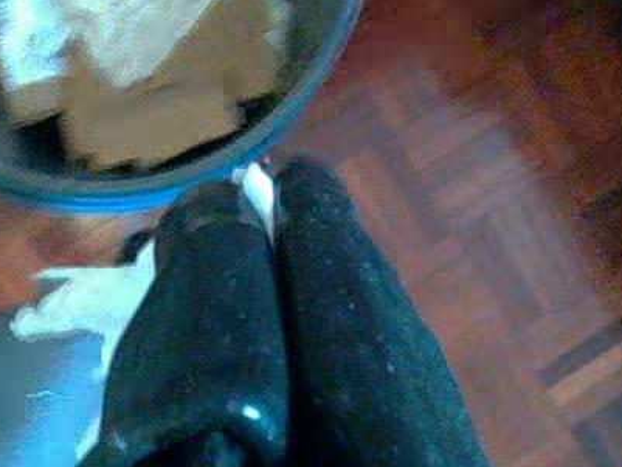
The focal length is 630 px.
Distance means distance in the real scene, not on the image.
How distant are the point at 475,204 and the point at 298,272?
0.626 m

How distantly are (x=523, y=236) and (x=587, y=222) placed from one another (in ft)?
0.221

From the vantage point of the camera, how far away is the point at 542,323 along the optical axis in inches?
26.75

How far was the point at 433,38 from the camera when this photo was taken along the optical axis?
645 mm

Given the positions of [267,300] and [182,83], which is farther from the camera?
[182,83]

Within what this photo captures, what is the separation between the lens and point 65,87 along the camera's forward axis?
448 millimetres

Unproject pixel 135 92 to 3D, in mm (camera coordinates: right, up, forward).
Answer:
(-126, 102, 442)

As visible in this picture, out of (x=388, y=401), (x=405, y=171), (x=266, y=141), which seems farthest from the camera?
(x=405, y=171)

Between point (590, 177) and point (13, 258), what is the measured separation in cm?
59.1

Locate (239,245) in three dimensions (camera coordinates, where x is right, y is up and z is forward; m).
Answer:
(-0.008, -0.001, 0.065)

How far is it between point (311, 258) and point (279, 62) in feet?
1.295

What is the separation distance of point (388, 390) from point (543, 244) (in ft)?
2.177

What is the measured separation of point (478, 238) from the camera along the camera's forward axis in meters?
0.667

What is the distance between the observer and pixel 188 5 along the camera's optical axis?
0.469 metres

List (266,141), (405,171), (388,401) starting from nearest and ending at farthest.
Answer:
(388,401) < (266,141) < (405,171)

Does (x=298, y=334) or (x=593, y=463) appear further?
(x=593, y=463)

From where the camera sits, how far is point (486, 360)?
67.7cm

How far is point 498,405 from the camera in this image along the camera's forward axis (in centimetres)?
68.0

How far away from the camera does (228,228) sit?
69 millimetres

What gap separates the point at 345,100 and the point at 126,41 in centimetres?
25.3

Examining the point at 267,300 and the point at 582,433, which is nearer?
the point at 267,300

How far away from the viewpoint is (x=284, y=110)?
382 mm

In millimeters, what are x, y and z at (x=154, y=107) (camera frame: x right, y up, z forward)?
(-108, 87, 425)
